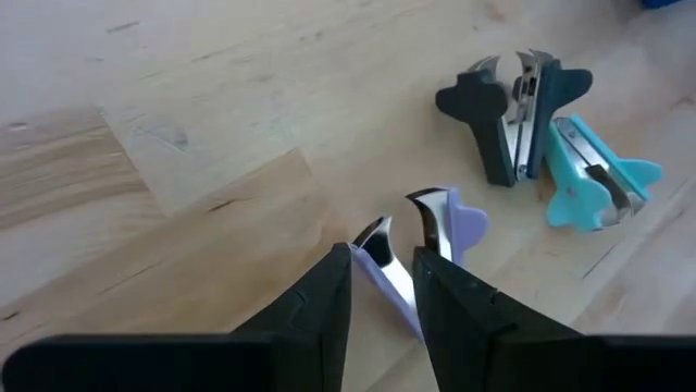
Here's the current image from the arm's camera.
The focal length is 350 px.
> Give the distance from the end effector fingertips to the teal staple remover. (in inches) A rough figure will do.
5 in.
